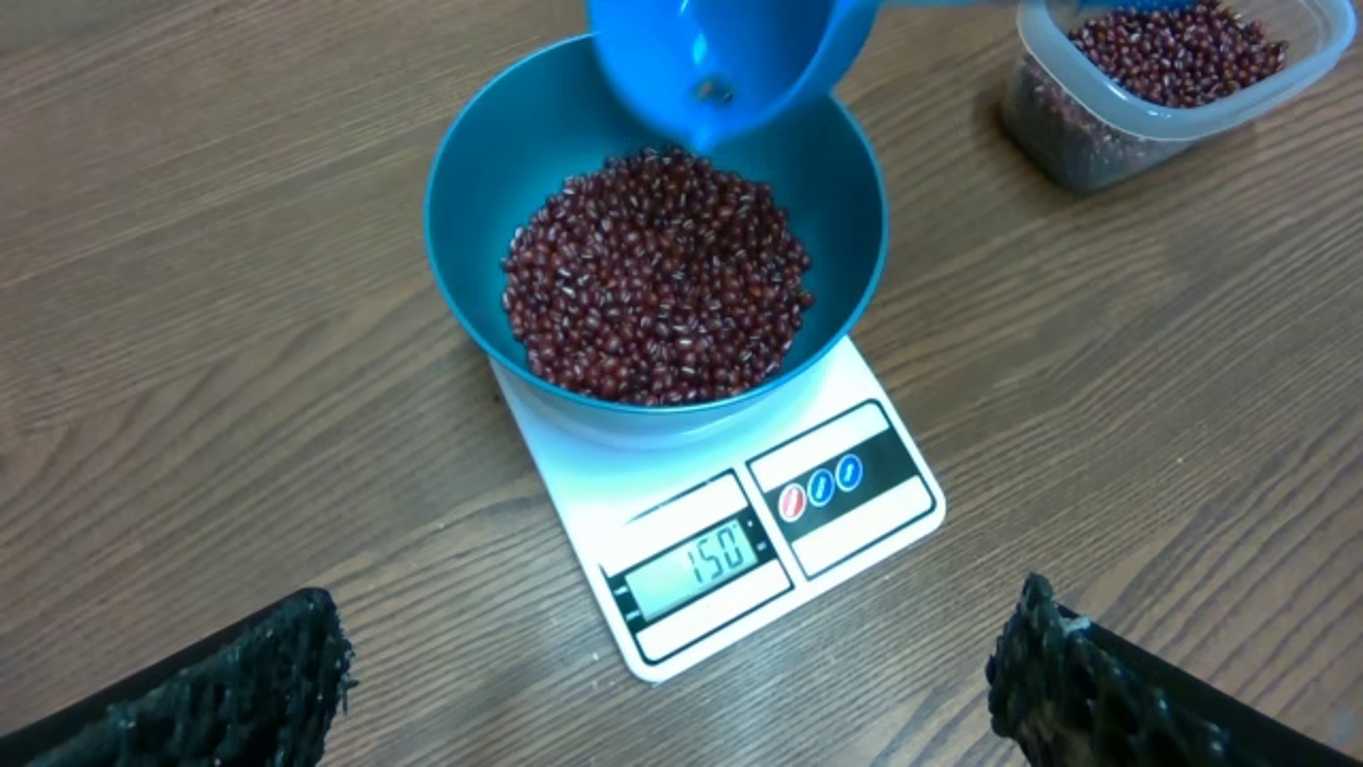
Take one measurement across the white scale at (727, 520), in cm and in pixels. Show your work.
Actual size ≈ 15.2 cm
Edge pixels: (566, 529), (879, 384)
Apparent size = √((879 − 566)² + (529 − 384)²) = 345 px
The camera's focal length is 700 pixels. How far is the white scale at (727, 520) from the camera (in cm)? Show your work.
Depth = focal length × actual size / apparent size = 700 × 15.2 / 345 = 30.8 cm
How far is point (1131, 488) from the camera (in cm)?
32.2
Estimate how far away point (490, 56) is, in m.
0.409
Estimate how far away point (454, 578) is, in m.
0.294
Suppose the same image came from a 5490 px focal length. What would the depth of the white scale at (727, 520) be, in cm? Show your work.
Depth = focal length × actual size / apparent size = 5490 × 15.2 / 345 = 241.9 cm
